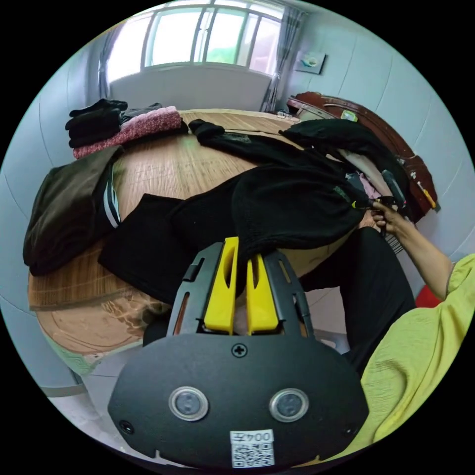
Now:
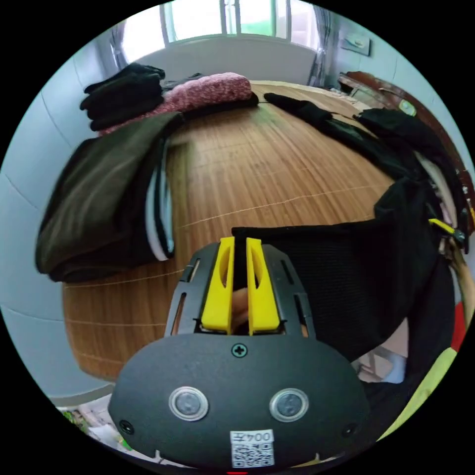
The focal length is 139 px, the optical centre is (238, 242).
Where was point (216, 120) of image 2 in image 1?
[151, 145]
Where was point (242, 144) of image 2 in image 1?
[158, 160]
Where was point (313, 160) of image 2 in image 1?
[202, 164]
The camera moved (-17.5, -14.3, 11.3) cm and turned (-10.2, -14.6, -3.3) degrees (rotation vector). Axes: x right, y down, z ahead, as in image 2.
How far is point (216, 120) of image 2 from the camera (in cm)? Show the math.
Same point in image 1: (151, 145)
Lens distortion: too large to triangulate
Depth ~ 34.7 cm
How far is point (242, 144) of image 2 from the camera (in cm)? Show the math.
Same point in image 1: (158, 160)
Lens distortion: too large to triangulate
Depth ~ 28.5 cm
